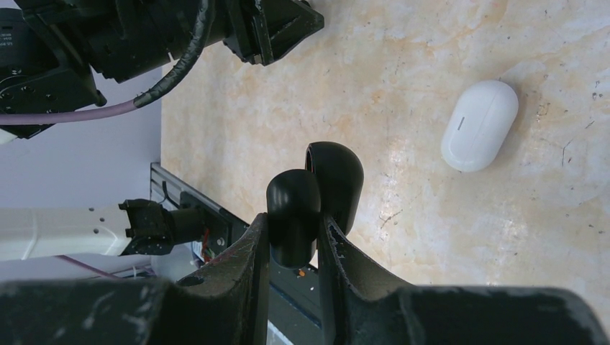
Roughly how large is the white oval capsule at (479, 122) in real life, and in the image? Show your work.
Actual size ≈ 6.6 cm
Edge pixels: (456, 169), (499, 82)
Size in the image = √((499 - 456)² + (169 - 82)²) = 97 px
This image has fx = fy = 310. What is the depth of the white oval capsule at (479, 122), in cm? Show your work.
Distance from the camera = focal length × actual size / size in the image = 310 × 6.6 / 97 = 21.1 cm
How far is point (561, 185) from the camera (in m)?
0.20
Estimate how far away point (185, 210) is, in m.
0.56
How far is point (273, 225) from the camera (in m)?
0.13
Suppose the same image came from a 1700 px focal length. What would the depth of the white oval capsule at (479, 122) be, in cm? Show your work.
Distance from the camera = focal length × actual size / size in the image = 1700 × 6.6 / 97 = 115.7 cm
